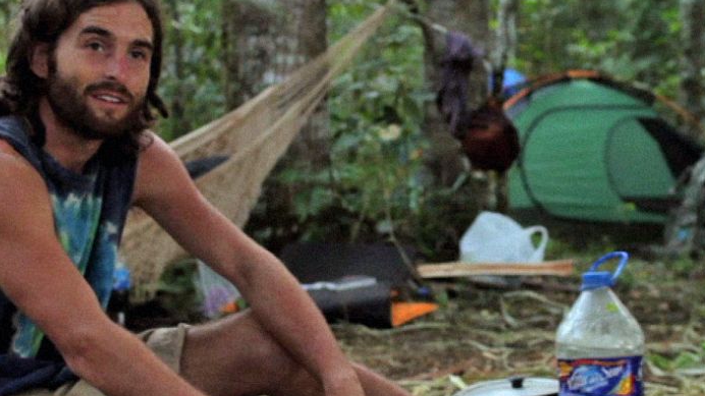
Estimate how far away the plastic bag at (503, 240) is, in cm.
545.7
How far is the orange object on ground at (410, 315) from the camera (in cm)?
480.9
